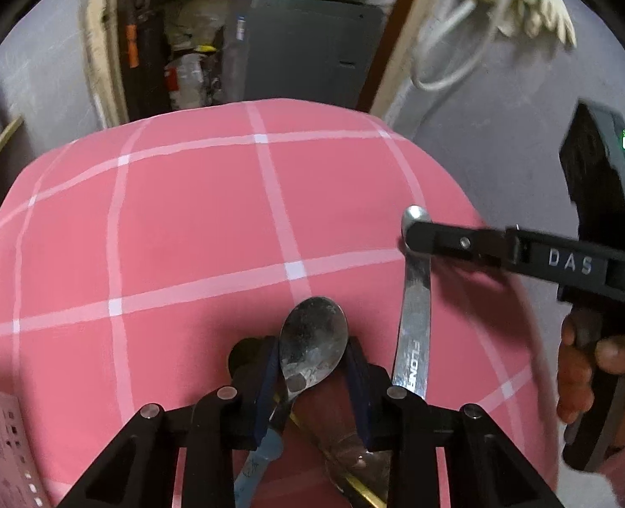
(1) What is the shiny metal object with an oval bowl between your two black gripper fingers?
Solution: It is a metal spoon.
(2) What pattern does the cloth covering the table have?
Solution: White checked lines on pink
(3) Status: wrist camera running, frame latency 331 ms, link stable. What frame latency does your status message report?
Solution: The reported frame latency is 331 ms.
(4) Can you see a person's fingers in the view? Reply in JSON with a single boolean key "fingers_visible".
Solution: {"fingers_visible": true}
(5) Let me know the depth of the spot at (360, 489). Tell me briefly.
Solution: It's about 8.0cm away.
